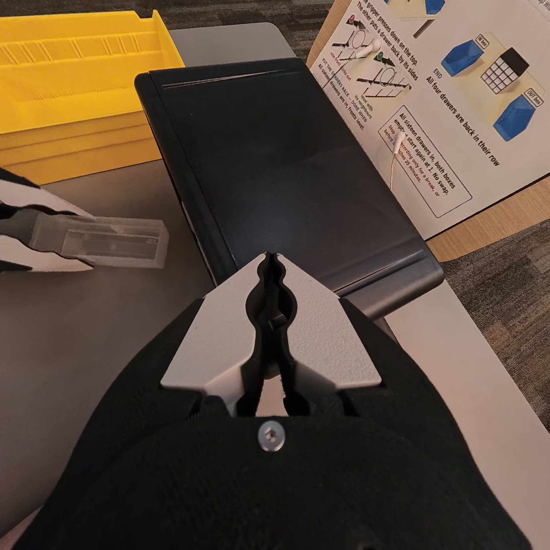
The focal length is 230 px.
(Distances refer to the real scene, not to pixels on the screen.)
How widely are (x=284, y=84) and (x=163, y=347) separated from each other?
249 millimetres

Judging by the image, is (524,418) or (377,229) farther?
(524,418)

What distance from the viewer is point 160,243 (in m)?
0.320

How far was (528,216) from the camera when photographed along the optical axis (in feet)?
0.661

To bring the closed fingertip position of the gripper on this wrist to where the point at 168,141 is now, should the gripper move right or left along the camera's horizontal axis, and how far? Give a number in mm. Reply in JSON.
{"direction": "left", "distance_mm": 78}

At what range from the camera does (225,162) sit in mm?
176

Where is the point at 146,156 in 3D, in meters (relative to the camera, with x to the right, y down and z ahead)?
(-0.222, -0.205, 0.399)

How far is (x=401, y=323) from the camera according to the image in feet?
1.287

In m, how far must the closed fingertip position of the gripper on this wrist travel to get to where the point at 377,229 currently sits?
0.088

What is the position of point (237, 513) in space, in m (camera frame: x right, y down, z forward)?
(-0.007, 0.041, 0.040)

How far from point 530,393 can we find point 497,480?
129.6 cm

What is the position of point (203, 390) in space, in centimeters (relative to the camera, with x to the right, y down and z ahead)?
(-2.0, 3.2, 6.3)

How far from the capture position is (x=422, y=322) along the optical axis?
0.399 m

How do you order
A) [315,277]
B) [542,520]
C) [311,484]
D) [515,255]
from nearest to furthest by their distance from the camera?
[311,484]
[315,277]
[542,520]
[515,255]

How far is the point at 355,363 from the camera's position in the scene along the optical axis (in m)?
0.070

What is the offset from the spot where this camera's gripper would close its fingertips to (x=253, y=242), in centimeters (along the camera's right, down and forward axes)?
(-1.3, -0.9, 0.5)

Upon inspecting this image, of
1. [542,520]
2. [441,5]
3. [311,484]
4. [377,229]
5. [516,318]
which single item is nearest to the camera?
[311,484]

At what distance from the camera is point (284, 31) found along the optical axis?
182.1 cm

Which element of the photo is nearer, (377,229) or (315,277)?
(315,277)

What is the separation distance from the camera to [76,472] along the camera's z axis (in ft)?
0.158

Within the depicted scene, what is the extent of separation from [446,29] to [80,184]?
0.510 m

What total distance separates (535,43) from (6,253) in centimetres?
49.0

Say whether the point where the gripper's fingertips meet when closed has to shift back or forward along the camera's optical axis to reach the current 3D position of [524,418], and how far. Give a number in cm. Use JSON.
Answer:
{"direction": "forward", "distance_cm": 22.0}

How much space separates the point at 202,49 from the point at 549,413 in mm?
2030

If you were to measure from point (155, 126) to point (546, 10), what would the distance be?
30.1 cm

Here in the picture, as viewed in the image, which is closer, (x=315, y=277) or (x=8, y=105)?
(x=315, y=277)

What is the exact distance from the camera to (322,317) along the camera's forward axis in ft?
0.284
